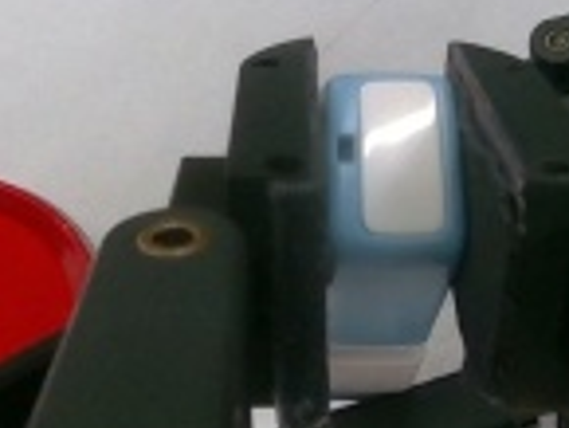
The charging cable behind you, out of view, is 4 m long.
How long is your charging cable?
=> The charging cable is 4 m long.
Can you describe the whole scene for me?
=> My dark gripper jaws are on either side of a small light-blue object with a shiny white panel on top and a white section at the bottom. Part of something round and bright red shows at the left edge. The background is a plain, pale surface.
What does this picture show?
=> It shows a light-blue and white object between two dark gripper jaws, with part of a round red item at the left over a pale surface.
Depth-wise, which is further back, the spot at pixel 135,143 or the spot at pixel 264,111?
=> The spot at pixel 135,143
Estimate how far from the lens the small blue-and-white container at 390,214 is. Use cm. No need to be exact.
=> 10 cm
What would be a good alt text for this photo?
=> A small blue-and-white object sits between the dark jaws of a gripper.
